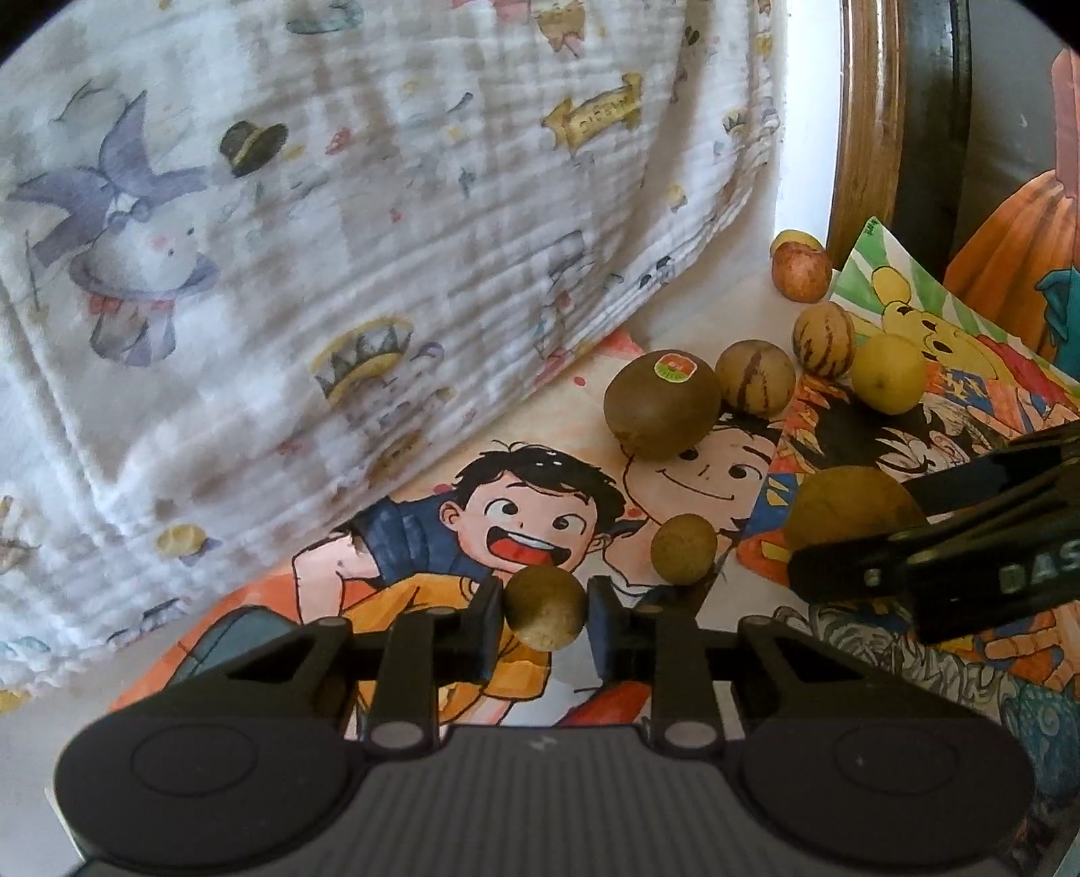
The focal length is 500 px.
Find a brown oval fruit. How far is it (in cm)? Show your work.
Location: (661, 403)
Endpoints: (639, 356), (685, 449)
Span in pixels = sqrt((685 - 639)^2 + (449 - 356)^2) = 104 px
Real span: about 5.0 cm
Distance from the camera = focal length * real span / span in pixels = 500 * 5.0 / 104 = 24.0 cm
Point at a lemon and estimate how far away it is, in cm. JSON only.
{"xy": [890, 366], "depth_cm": 25.9}
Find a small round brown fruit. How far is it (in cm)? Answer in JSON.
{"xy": [684, 543], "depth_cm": 18.1}
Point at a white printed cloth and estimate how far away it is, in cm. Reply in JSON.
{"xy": [298, 241], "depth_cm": 11.2}
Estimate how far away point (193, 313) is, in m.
0.098
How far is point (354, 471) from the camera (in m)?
0.160
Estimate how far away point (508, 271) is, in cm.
17.9
